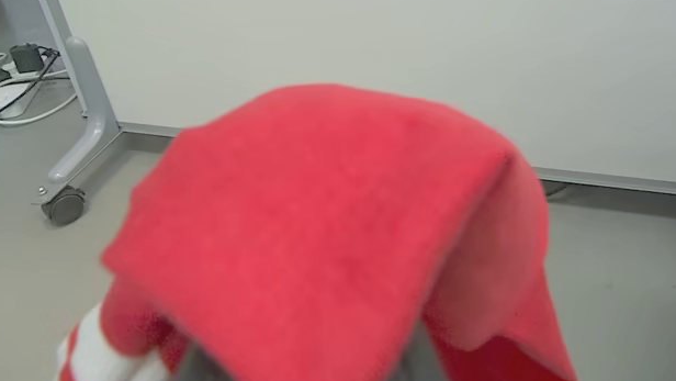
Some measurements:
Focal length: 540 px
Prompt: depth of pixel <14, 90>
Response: 1.181 m.

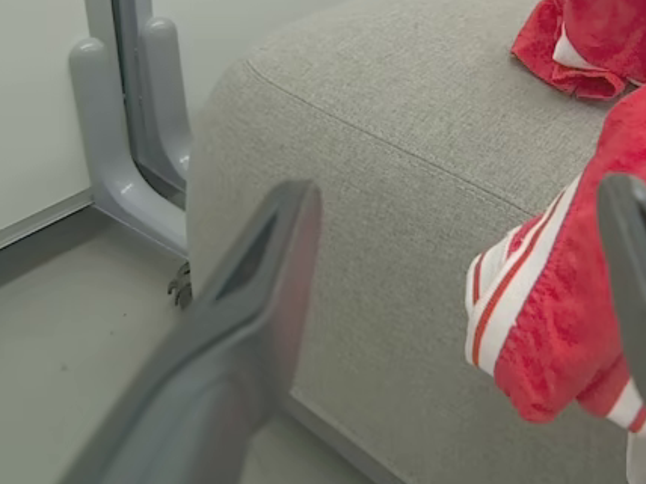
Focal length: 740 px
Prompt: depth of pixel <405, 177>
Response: 0.414 m.

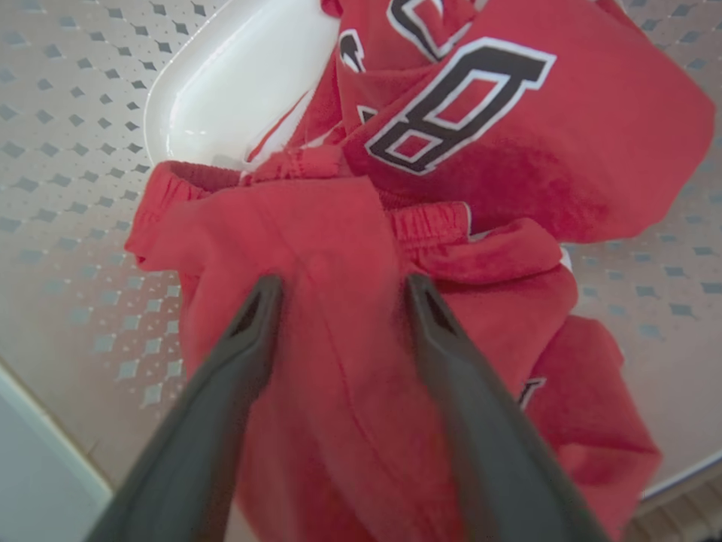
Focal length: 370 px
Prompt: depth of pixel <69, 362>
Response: 0.113 m.

